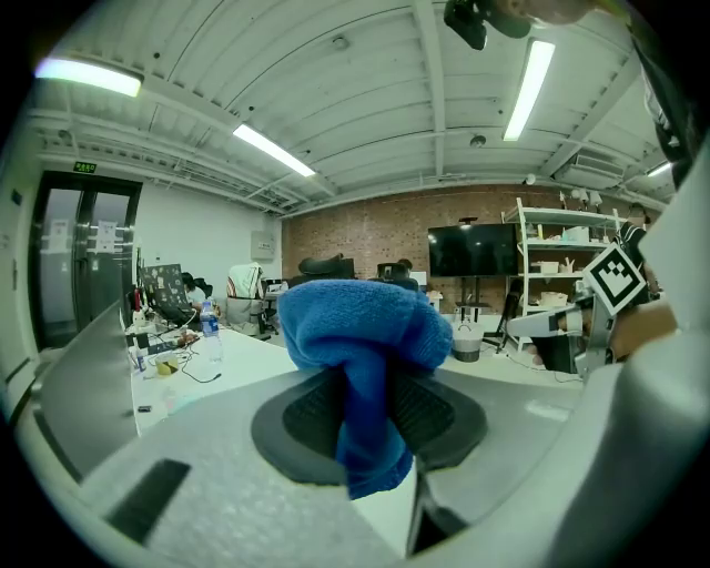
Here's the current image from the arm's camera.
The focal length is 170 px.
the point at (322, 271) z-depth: 111 cm
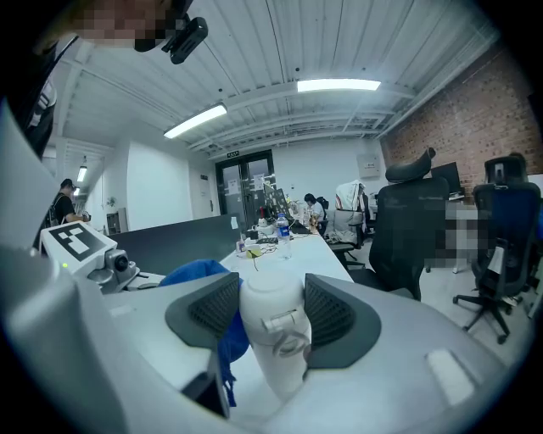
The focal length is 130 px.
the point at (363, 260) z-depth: 160 cm
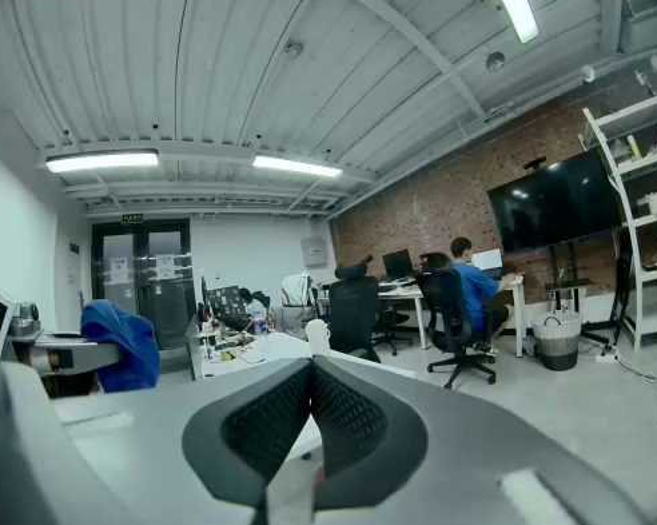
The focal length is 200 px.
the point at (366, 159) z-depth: 302 cm
